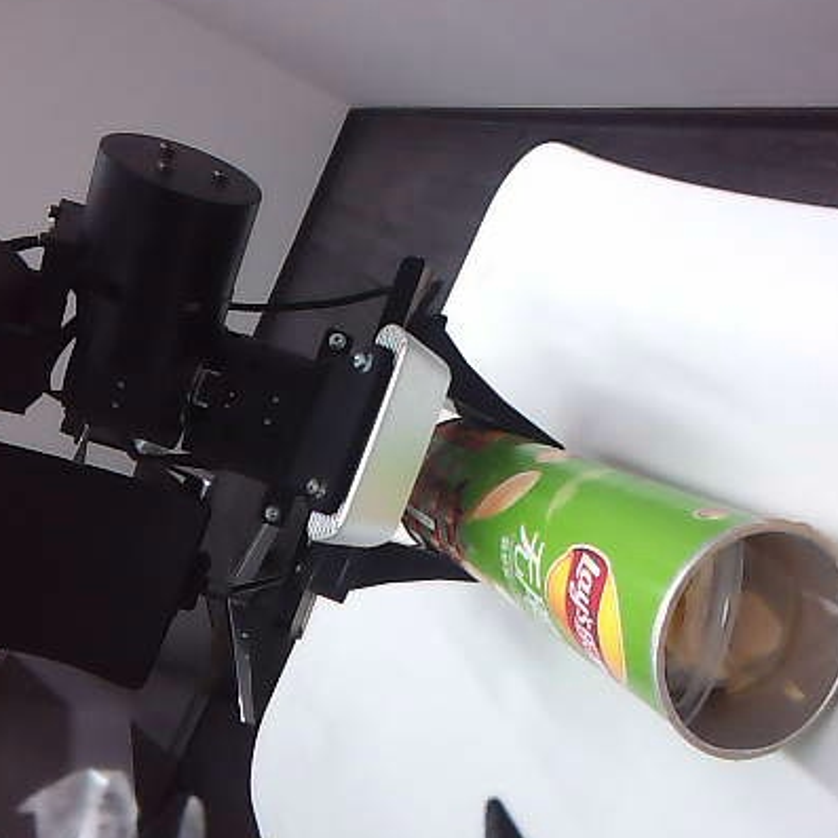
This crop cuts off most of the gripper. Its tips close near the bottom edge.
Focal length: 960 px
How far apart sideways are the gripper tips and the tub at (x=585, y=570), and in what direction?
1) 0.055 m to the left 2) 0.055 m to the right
2)
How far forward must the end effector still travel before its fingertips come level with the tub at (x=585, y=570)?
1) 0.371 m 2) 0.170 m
2)
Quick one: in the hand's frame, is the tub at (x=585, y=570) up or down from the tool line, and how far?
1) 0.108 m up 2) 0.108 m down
2)
